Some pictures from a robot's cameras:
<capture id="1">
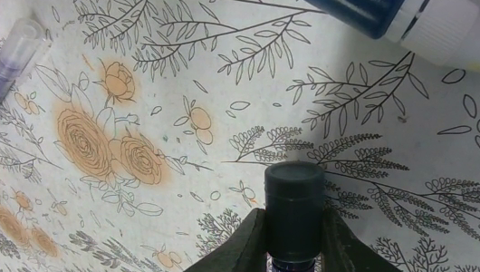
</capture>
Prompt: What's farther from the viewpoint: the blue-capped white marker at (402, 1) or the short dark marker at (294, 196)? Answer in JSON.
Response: {"result": "short dark marker"}

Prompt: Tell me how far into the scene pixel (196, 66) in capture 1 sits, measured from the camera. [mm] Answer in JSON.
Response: {"result_mm": 153}

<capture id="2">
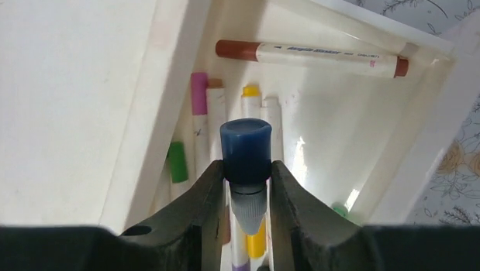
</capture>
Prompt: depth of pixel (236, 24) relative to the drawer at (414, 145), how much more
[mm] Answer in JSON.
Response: {"result_mm": 74}

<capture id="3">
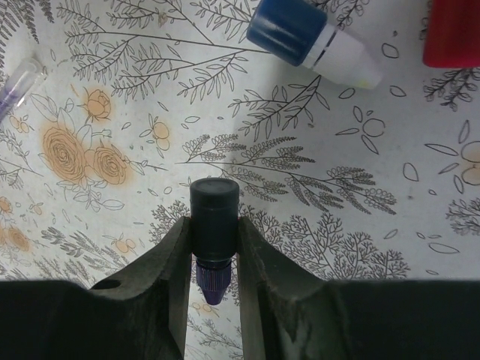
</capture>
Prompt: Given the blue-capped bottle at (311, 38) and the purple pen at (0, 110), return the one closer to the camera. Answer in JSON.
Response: {"result": "blue-capped bottle"}

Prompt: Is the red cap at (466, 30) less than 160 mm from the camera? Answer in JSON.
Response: {"result": true}

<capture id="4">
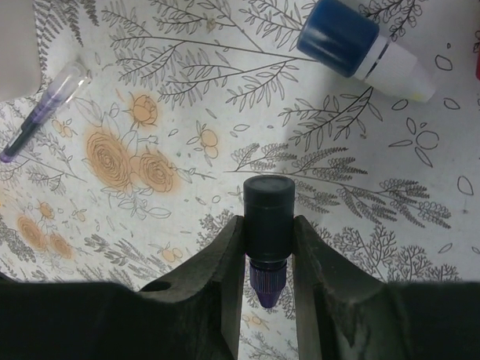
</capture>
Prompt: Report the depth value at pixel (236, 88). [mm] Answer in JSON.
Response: {"result_mm": 162}

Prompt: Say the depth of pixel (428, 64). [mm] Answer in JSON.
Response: {"result_mm": 117}

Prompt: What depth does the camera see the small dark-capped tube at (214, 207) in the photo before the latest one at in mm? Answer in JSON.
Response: {"result_mm": 126}

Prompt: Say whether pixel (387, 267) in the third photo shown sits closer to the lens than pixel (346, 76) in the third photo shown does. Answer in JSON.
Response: {"result": false}

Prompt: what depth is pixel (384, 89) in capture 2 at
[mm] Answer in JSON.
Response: {"result_mm": 204}

